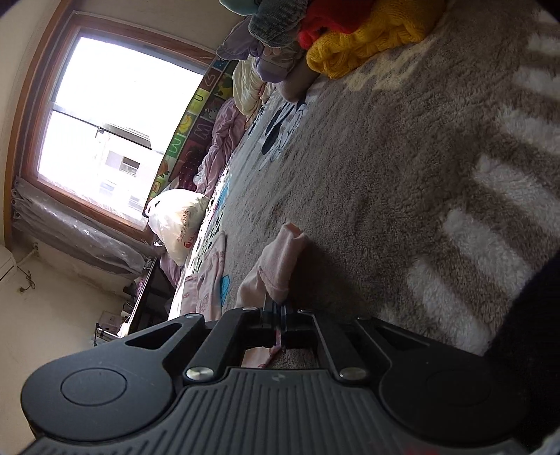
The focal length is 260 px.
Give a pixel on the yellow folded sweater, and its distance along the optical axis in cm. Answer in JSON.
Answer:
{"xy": [367, 39], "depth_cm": 15.0}

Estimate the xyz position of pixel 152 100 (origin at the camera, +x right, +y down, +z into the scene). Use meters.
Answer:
(-0.902, -0.981, 1.543)

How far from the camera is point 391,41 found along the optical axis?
148 millimetres

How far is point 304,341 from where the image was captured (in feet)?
0.28

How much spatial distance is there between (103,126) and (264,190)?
6.308ft

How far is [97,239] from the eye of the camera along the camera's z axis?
67.81 inches

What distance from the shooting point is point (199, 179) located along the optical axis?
142.1 centimetres

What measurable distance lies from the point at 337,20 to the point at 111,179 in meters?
2.14

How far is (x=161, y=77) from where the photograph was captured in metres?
1.48

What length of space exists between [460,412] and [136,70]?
213.7 centimetres

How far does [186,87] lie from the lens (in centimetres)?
154.3

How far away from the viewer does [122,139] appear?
1.62m

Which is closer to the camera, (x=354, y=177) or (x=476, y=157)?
(x=476, y=157)

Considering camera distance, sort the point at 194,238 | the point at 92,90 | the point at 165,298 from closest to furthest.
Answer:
1. the point at 194,238
2. the point at 92,90
3. the point at 165,298

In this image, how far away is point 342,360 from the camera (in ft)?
0.21

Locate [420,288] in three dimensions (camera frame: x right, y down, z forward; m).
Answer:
(0.050, 0.018, 0.080)

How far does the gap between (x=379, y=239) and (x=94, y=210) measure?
225.7 centimetres

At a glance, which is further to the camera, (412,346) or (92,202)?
(92,202)
